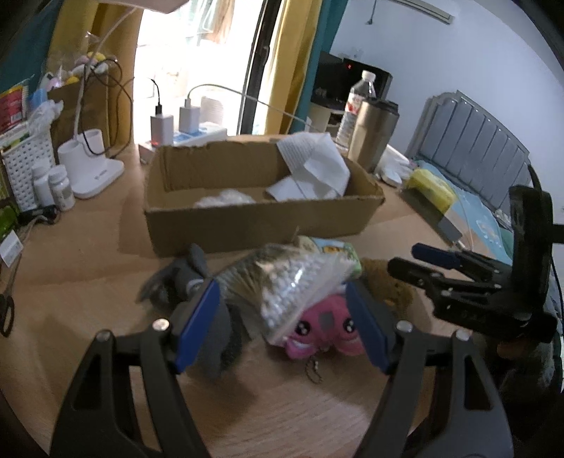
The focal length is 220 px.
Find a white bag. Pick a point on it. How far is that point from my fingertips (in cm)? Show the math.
Where the fingertips would meet: at (280, 284), depth ≈ 13.1 cm
White bag: at (225, 197), depth ≈ 22.8 cm
Ahead = object depth - fingertip depth = 22.8 - 13.1 = 9.7 cm
Right of the fingertips ≈ -5.9 cm
Down from the fingertips ≈ -6.8 cm
Straight-line distance = √(ahead² + right² + down²) = √(9.7² + (-5.9)² + (-6.8)²) = 13.2 cm
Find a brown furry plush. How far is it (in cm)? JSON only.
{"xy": [384, 282], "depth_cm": 19.1}
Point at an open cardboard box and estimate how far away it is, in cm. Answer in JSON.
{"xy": [254, 225], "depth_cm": 19.7}
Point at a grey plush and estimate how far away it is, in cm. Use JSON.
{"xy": [179, 278], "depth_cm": 14.5}
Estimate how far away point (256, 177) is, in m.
0.301
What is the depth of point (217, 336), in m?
0.122
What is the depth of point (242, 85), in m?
1.176
